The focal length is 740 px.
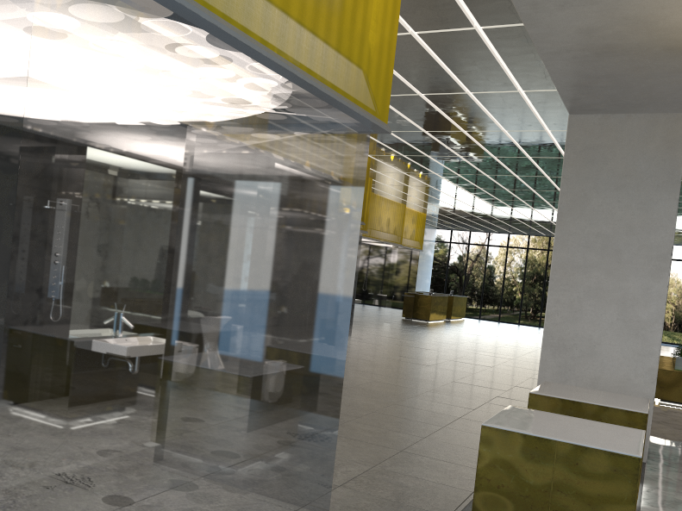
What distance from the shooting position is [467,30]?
427 inches

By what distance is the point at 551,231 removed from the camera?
47208mm

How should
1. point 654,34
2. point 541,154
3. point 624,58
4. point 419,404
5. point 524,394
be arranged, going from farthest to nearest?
point 541,154, point 524,394, point 419,404, point 624,58, point 654,34

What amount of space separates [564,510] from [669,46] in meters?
5.46

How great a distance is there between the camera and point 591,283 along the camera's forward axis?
13.0 metres

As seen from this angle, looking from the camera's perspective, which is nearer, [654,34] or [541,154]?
[654,34]

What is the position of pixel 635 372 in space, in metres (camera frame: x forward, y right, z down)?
(12.75, 4.40, 1.83)

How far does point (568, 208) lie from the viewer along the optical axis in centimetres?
1321

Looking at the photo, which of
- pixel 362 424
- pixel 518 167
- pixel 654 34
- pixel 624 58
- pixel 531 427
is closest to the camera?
pixel 531 427

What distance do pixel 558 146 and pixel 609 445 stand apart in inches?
524

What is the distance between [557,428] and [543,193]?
72.3ft

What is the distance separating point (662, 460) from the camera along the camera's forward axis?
1299 cm

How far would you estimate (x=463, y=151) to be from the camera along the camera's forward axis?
2087cm

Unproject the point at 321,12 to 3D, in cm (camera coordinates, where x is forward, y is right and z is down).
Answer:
(591, -16, -189)

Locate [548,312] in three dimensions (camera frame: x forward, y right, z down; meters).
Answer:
(13.22, 3.28, 0.95)

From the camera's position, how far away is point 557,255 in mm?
13224

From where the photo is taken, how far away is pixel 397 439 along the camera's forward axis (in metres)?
11.5

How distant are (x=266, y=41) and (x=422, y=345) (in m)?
23.8

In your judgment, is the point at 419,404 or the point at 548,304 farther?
the point at 419,404

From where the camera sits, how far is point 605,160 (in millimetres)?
13069

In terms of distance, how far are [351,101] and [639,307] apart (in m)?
7.83

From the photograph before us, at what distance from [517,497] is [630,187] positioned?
709cm

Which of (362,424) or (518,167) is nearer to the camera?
(362,424)
